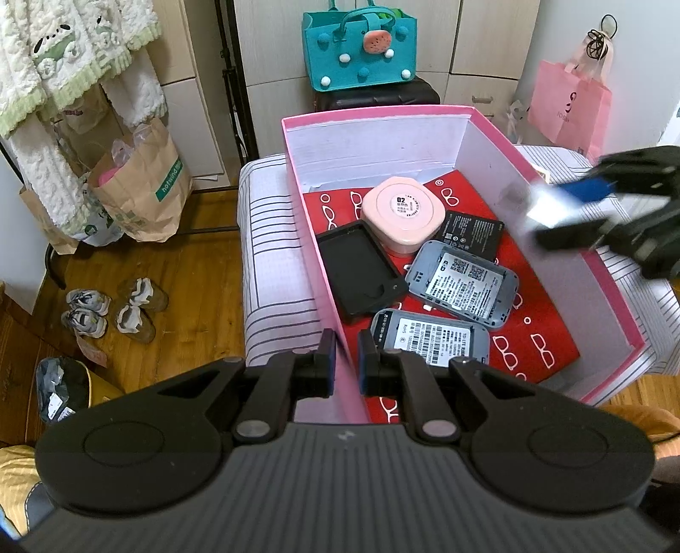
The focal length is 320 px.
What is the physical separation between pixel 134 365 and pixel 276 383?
1118 mm

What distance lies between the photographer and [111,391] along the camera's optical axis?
70.9cm

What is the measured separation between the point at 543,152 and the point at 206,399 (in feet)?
1.948

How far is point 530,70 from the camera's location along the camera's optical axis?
0.944 meters

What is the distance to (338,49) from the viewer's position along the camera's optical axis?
68.3 cm

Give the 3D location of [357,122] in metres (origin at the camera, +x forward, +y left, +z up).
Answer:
(0.288, -0.015, 0.136)

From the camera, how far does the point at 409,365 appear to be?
0.295 feet

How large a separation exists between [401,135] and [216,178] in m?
1.154

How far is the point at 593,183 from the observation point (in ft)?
0.536

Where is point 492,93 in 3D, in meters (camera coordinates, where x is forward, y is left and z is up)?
(1.058, -0.618, 0.690)

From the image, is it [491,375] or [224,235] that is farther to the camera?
[224,235]

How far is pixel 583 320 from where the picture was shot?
0.680ft

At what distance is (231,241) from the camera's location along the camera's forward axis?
1171 mm

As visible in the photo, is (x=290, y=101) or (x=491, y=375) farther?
(x=290, y=101)

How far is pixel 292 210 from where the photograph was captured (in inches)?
13.48

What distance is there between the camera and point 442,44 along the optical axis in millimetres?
862

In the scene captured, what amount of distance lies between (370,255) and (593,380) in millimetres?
226

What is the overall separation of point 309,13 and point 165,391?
37.04 inches

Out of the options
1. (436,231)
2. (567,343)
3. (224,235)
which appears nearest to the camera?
(567,343)

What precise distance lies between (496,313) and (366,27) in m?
0.752

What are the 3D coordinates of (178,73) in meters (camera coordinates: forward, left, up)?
(0.856, 0.568, 0.659)

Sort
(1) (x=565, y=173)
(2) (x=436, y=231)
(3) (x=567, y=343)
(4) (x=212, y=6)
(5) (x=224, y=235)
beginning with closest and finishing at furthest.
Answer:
(3) (x=567, y=343)
(2) (x=436, y=231)
(1) (x=565, y=173)
(4) (x=212, y=6)
(5) (x=224, y=235)

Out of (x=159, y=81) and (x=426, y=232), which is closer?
(x=426, y=232)
